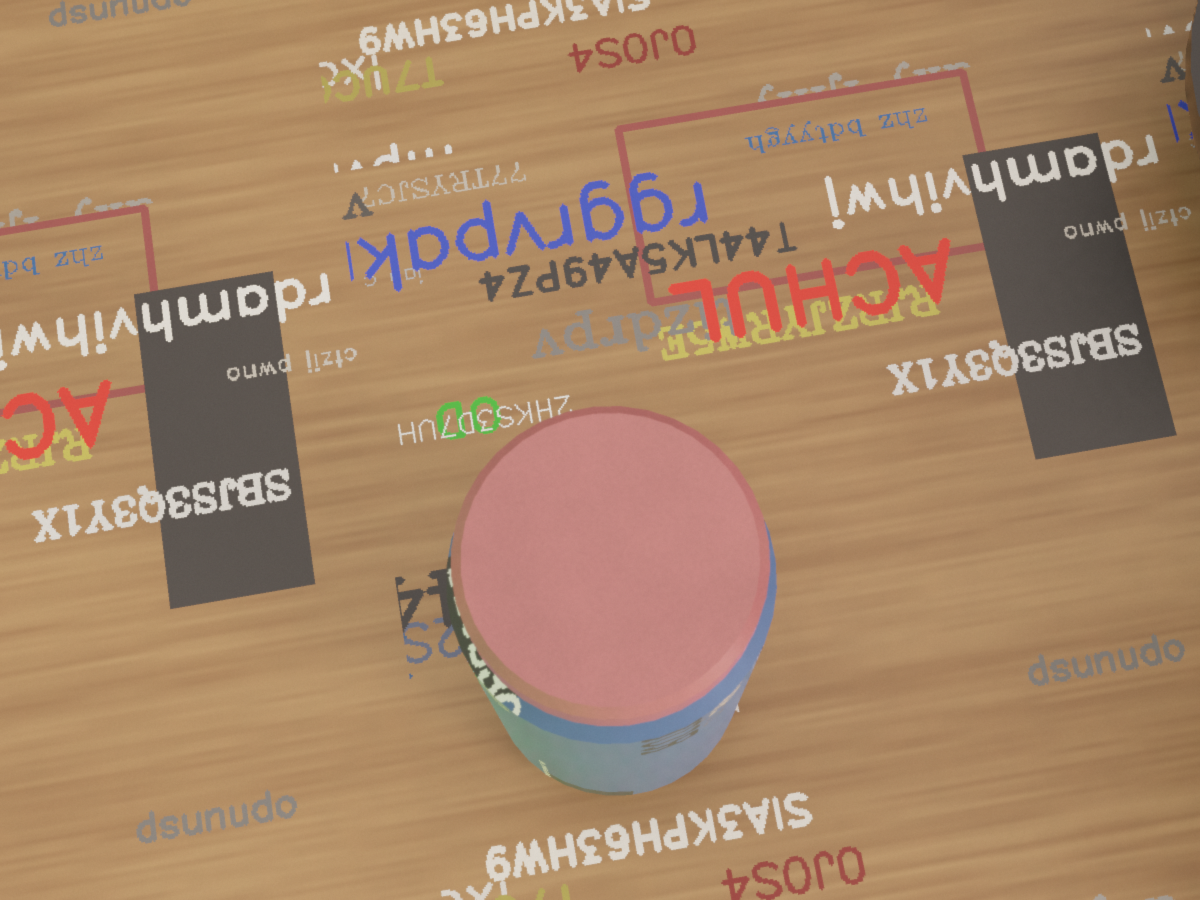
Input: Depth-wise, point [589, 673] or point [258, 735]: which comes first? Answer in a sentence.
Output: Weighing point [589, 673] against point [258, 735] for camera distance, the nearer is point [589, 673].
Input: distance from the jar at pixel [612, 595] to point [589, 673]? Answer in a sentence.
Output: As the crow flies, the jar at pixel [612, 595] to point [589, 673] is 1.5 centimeters.
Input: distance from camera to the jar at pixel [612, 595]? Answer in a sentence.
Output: The depth of the jar at pixel [612, 595] is 35.0 centimeters.
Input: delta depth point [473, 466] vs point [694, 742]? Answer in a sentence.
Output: Measured from the camera, point [473, 466] sits behind point [694, 742] by 10.5 centimeters.
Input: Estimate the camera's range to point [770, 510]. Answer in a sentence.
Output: Measured from the camera, point [770, 510] is 51.0 centimeters away.
